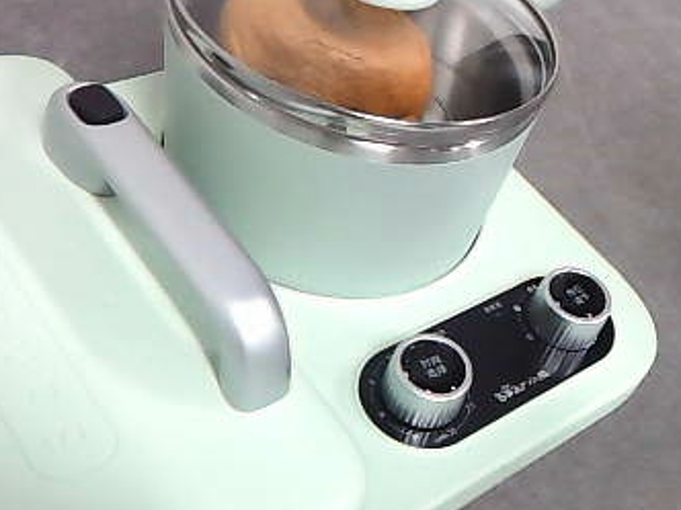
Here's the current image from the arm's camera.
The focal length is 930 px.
camera-to-spot at pixel x=364, y=66 distance - 38 cm.
farther item, the spot at pixel x=107, y=44 vs the spot at pixel x=433, y=338 - The spot at pixel x=107, y=44.
measured distance the spot at pixel x=466, y=54 to the spot at pixel x=277, y=388 - 18 cm.
straight-line distance the spot at pixel x=107, y=44 to the spot at pixel x=649, y=195 - 34 cm.
3D distance between the spot at pixel x=433, y=338 and the spot at pixel x=364, y=66 - 11 cm.
depth to the spot at pixel x=649, y=195 - 58 cm.
